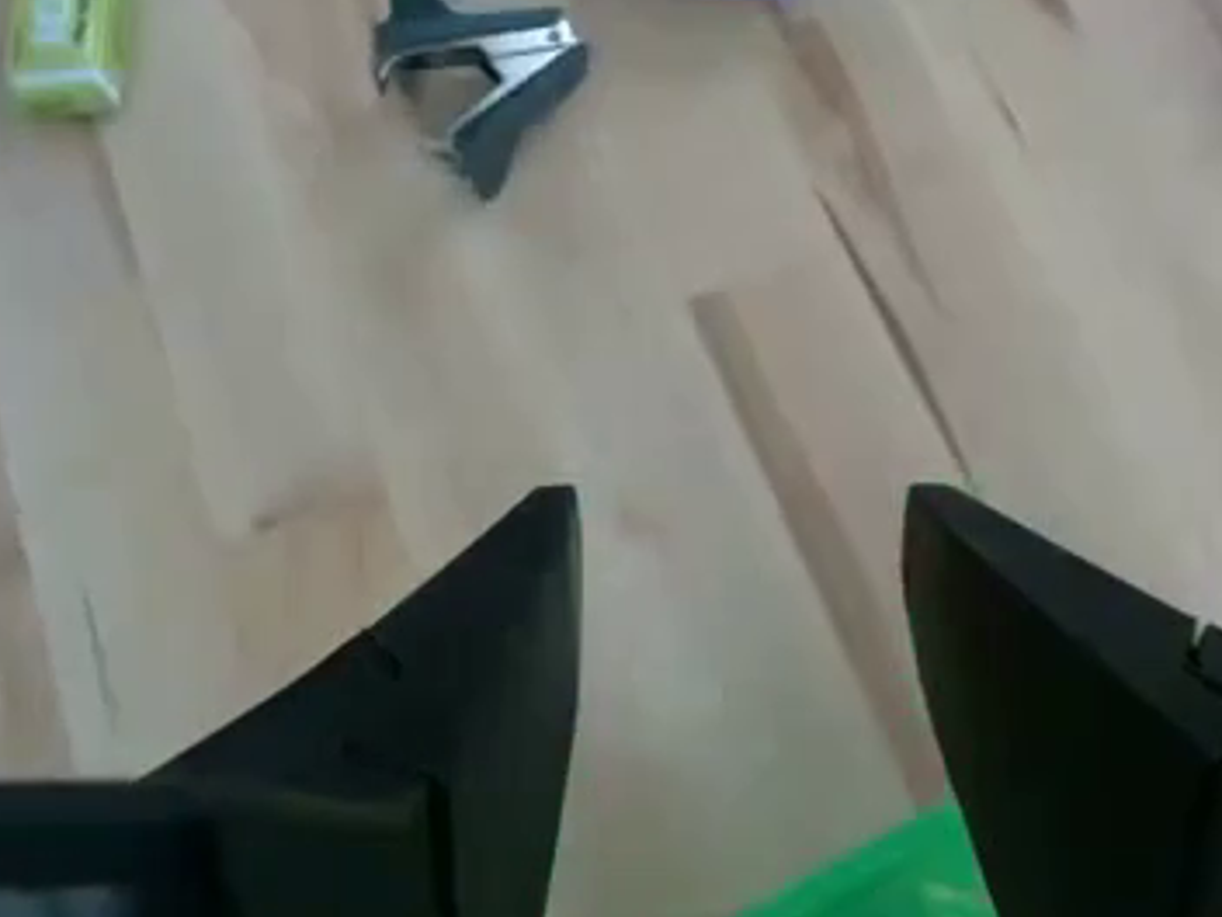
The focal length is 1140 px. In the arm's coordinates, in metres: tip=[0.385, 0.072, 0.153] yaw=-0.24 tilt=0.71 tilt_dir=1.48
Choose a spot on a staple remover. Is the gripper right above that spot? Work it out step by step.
Staple remover: at (480, 74)
Where the gripper would land: (794, 669)
Gap right in the image ≈ -0.082 m
Gap up in the image ≈ 0.159 m
Image right, in the arm's axes = (cos(yaw), sin(yaw)) = (cos(-0.24), sin(-0.24)) = (0.971, -0.238)
Image up, in the arm's axes = (-sin(yaw), cos(yaw)) = (0.238, 0.971)
Move = gap right × image right + gap up × image up = -0.082 × (0.971, -0.238) + 0.159 × (0.238, 0.971) = (-0.042, 0.174) m
New position = tip + move = (0.385, 0.072) + (-0.042, 0.174) = (0.343, 0.246) m
Length of the move = √((-0.042)² + 0.174²) = 0.179 m
Lined up (within 0.02 m)? 0.179 ≥ 0.02, so no
